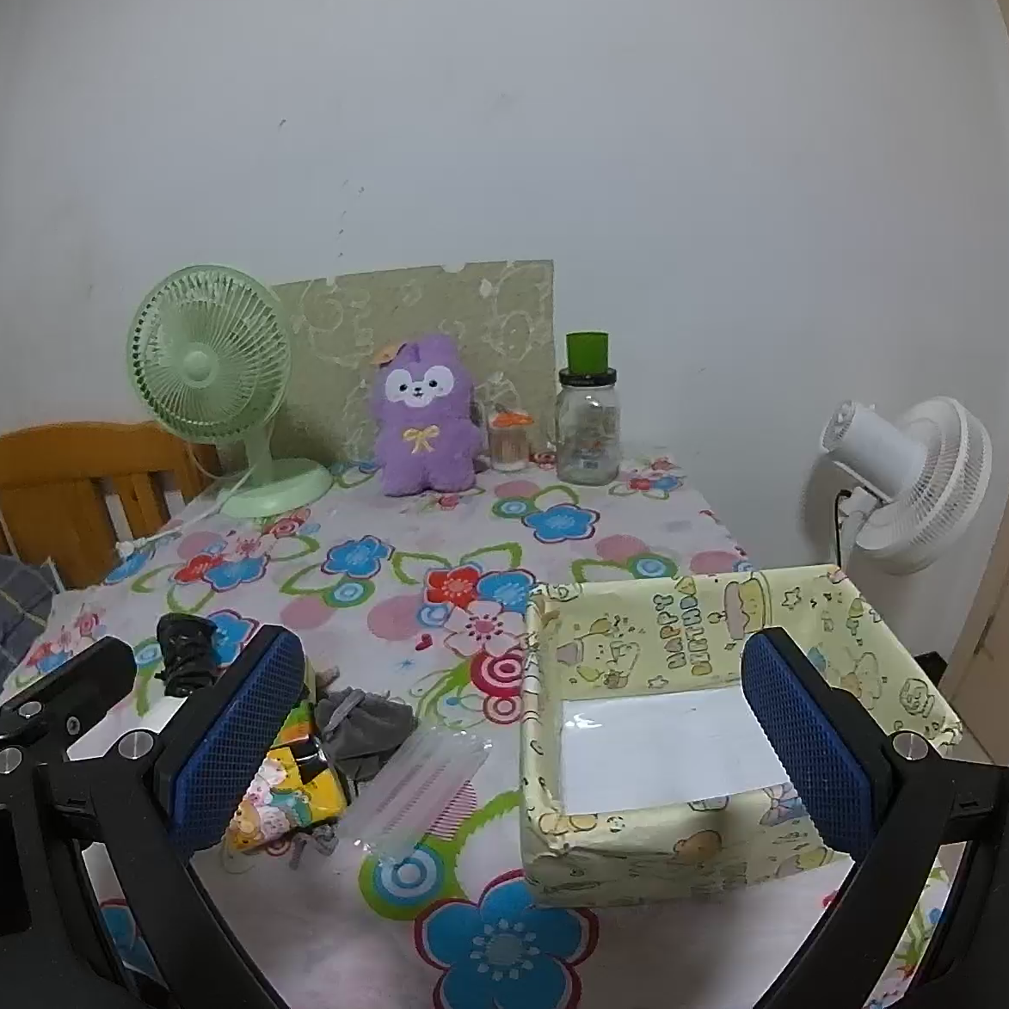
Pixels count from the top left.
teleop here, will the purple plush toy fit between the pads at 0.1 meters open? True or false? False.
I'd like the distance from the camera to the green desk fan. 0.507 meters.
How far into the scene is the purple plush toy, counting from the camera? 0.659 meters.
